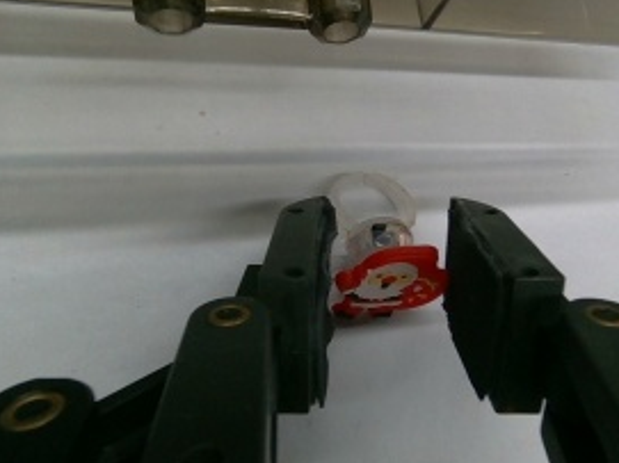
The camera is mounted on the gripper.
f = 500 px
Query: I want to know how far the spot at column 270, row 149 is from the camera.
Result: Approximately 11.6cm
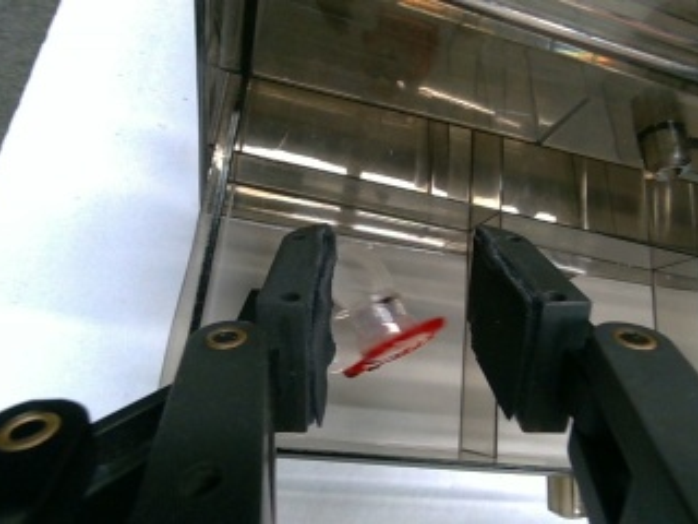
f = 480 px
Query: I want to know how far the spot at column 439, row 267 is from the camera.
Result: Approximately 17.9cm
